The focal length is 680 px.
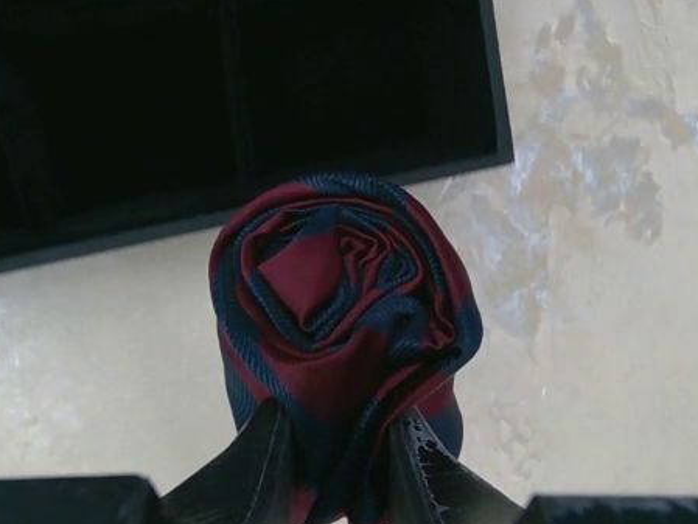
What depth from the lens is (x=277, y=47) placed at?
272mm

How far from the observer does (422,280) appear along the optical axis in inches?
5.80

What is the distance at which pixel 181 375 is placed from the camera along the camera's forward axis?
1.040 ft

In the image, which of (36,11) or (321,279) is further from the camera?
(36,11)

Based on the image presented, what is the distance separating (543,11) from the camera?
0.319 metres

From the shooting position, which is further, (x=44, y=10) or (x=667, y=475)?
(x=667, y=475)

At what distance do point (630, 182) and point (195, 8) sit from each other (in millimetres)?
232

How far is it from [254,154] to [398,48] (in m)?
0.076

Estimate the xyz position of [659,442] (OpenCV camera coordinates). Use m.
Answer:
(0.175, 0.101, 0.380)

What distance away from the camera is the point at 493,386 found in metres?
0.351

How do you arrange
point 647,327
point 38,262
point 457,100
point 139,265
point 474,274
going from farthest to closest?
1. point 647,327
2. point 474,274
3. point 139,265
4. point 457,100
5. point 38,262

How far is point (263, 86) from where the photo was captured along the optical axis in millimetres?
276

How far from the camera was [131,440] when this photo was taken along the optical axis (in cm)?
31.8

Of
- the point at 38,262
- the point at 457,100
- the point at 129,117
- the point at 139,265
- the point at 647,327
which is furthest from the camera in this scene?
the point at 647,327

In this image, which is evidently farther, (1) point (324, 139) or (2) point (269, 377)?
(1) point (324, 139)

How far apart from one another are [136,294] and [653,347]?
27.1 centimetres

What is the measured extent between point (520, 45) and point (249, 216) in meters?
0.214

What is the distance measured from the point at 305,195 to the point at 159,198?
105 mm

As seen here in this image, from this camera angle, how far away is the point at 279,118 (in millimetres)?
273

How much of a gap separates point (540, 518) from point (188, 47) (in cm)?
25.1

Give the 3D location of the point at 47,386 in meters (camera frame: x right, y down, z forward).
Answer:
(-0.136, 0.056, 0.305)

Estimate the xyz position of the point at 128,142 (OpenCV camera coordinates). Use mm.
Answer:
(-91, -49, 278)

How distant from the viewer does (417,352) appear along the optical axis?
0.436 feet
